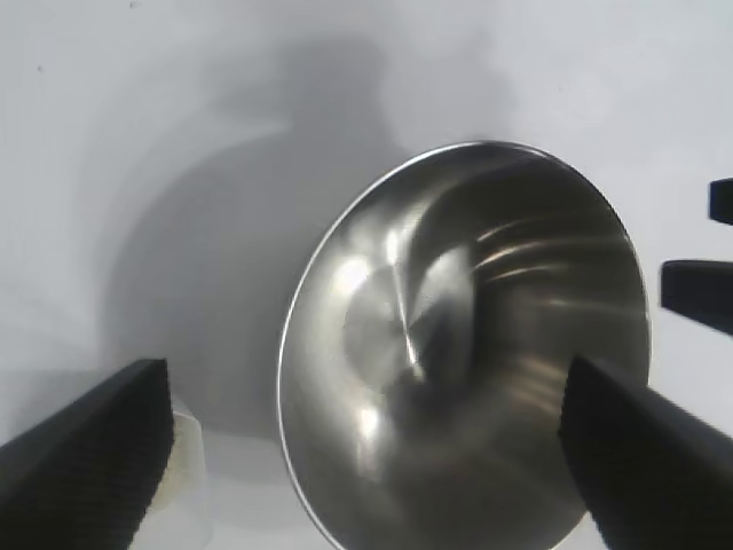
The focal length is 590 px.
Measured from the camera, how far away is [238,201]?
33.9 centimetres

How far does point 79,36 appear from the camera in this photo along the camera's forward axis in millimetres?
298

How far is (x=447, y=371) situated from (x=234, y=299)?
137 millimetres

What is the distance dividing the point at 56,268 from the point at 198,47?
138mm

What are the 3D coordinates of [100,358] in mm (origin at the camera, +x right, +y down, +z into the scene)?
(-142, 51, 309)

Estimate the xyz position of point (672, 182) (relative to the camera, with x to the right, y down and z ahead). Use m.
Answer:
(0.255, -0.065, 0.509)

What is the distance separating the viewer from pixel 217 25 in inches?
12.91

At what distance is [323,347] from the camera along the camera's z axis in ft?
1.124

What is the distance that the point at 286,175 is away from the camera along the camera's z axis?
0.349m

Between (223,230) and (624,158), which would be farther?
(624,158)

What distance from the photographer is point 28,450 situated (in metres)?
0.083

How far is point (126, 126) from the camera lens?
310 mm

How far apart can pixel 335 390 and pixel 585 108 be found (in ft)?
0.953

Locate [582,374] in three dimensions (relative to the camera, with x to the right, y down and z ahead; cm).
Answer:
(3.8, 2.1, 10.9)

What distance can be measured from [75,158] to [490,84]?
0.267 meters

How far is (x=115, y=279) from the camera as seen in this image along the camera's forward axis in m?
0.310

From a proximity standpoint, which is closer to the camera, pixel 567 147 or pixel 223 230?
pixel 223 230

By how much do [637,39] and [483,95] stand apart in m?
0.166

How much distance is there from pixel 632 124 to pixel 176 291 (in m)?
0.377

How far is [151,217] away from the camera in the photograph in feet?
1.041

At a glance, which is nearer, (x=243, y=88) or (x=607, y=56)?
(x=243, y=88)
